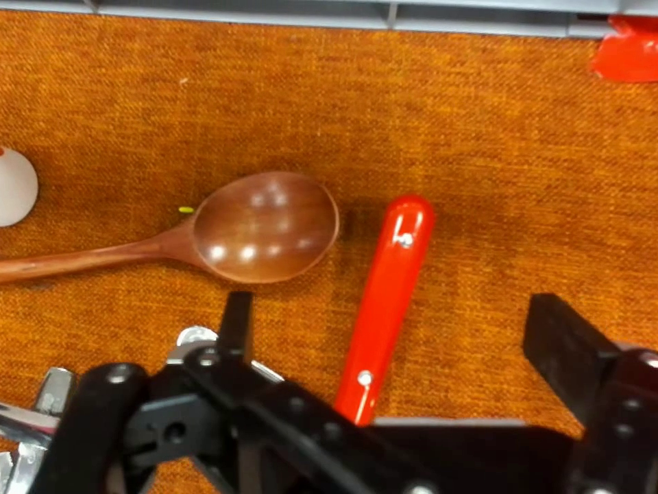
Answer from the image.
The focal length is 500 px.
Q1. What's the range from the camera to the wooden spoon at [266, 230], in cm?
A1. Estimated at 18.2 cm.

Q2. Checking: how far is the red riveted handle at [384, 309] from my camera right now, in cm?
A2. The depth is 17.2 cm.

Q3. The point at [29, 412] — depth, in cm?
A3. Close to 18.7 cm.

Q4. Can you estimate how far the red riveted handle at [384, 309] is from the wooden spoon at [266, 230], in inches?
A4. The distance is about 2.0 in.

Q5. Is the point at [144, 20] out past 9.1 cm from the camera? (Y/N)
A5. Y

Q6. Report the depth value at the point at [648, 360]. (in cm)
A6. I'd estimate 12.0 cm.

